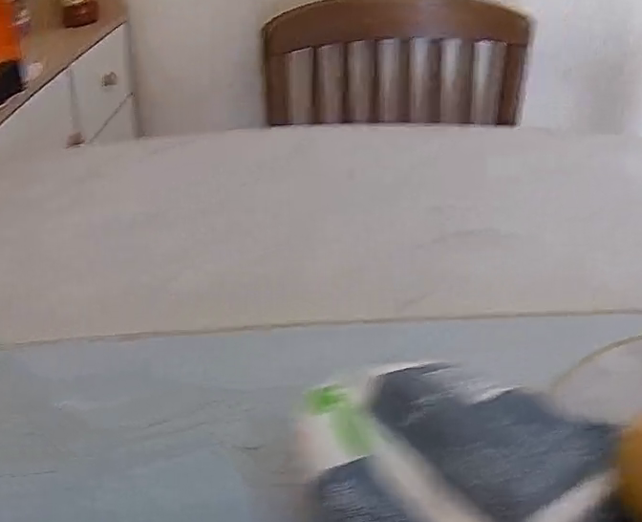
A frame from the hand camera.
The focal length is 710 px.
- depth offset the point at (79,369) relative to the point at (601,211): -5.1 in
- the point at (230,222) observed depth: 19.8 in
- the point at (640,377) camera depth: 13.5 in
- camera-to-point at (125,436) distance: 12.9 in
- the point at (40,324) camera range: 16.3 in
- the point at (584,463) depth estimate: 9.1 in
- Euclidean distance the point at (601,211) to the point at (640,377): 7.6 in
